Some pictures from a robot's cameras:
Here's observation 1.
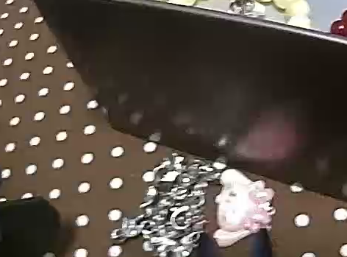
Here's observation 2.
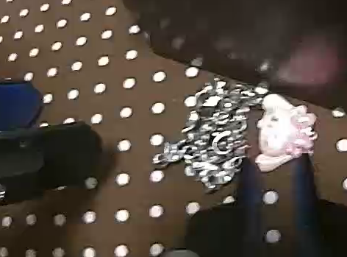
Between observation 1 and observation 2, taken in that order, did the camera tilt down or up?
Down.

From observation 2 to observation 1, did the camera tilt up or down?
Up.

